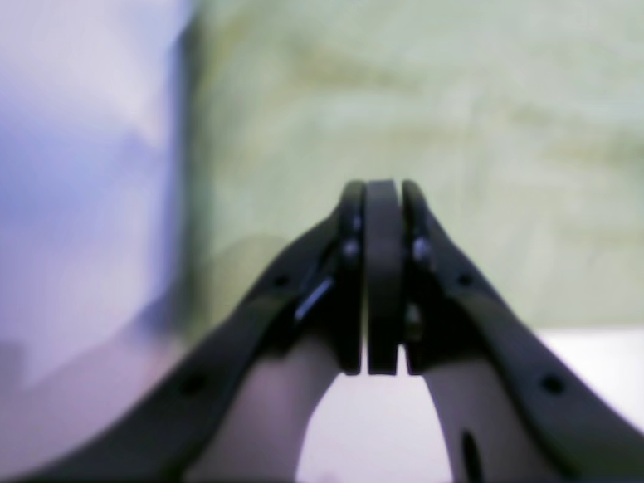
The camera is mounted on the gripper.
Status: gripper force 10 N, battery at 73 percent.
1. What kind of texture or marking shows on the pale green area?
Soft, blurry creases or streaks
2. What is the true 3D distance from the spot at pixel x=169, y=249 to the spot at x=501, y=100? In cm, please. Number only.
14.8
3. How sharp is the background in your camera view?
Very blurry and out of focus
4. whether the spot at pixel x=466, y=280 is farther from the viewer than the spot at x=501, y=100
no
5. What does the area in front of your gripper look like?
A pale green, fabric-like area sits above a white surface, with something bluish-white on the left.
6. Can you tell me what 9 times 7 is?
63
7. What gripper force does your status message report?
10 N
